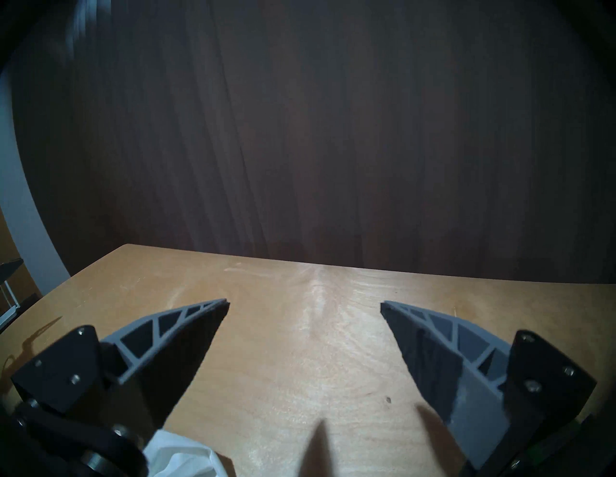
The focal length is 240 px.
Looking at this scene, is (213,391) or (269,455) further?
(213,391)

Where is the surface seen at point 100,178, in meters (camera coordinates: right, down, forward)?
(-1.624, -0.468, 1.628)

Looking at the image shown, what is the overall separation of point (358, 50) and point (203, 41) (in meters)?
0.64

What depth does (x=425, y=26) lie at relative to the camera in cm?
53.3

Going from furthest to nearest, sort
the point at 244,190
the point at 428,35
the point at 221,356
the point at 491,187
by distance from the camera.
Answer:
the point at 244,190
the point at 491,187
the point at 428,35
the point at 221,356

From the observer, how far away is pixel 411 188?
0.78m

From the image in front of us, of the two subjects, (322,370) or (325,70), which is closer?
(322,370)

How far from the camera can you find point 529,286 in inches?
9.86

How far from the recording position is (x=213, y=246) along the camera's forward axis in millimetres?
1344

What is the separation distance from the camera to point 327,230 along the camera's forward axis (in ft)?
3.31

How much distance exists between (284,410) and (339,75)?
856 millimetres

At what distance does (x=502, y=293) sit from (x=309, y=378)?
25.2 centimetres

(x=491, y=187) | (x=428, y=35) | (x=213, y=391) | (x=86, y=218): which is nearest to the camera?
(x=213, y=391)

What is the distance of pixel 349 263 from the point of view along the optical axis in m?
1.05

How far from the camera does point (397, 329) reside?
9.4 centimetres

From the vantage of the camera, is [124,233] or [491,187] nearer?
[491,187]

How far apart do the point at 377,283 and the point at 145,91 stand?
56.01 inches

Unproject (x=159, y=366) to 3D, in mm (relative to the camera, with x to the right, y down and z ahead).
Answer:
(-44, 39, 64)

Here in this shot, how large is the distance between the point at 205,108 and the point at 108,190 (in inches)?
52.10

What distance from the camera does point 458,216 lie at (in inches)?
29.64

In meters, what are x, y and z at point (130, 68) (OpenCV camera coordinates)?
(-0.932, -0.901, 1.017)

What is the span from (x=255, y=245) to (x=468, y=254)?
0.95 m

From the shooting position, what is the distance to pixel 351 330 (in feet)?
0.85
